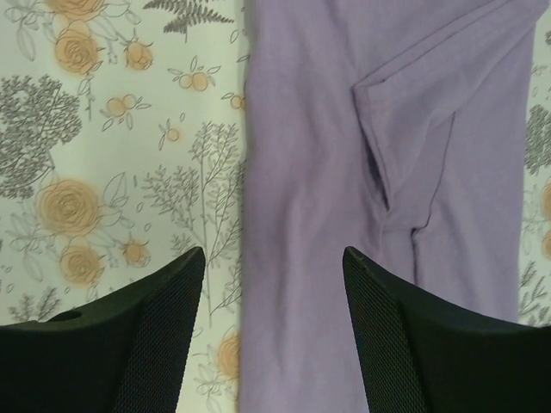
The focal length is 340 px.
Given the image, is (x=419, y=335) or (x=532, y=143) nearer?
(x=419, y=335)

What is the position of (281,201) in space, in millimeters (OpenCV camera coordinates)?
(5, -6, 255)

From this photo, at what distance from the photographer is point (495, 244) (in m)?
0.299

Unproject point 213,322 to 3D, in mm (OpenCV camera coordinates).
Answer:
(-49, 87, 261)

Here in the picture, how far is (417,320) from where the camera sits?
0.236 feet

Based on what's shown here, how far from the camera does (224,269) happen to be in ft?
0.849

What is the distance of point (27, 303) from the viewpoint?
236 millimetres

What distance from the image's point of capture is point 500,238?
299 millimetres

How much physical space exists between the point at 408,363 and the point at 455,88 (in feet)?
0.868

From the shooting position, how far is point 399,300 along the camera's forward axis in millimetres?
86

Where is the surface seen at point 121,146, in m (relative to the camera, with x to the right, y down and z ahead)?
(-0.108, -0.045, 0.236)

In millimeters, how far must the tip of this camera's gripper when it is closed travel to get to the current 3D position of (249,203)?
107

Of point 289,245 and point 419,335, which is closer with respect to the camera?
point 419,335

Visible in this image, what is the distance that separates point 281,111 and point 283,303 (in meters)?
0.145

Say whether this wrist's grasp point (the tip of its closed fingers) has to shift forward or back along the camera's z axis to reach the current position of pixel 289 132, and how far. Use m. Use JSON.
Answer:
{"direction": "forward", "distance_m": 0.099}

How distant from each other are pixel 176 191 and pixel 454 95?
0.764 ft

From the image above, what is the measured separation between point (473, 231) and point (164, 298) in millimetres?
284

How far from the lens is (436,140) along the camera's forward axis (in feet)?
0.898

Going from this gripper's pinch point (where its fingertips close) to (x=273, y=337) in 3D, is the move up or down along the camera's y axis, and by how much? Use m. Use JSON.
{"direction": "down", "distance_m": 0.080}

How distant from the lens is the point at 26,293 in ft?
0.773

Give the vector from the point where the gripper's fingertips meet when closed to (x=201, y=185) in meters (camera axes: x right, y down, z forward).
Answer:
(-0.053, -0.037, 0.100)

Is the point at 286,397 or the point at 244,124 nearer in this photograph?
the point at 244,124

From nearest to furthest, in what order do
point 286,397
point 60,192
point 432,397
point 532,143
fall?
point 432,397 → point 60,192 → point 286,397 → point 532,143

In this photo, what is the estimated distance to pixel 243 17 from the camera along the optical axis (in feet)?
0.792

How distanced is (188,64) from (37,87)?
101 millimetres

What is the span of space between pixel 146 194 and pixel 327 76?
0.157 m

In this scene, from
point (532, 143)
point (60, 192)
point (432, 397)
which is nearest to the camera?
point (432, 397)
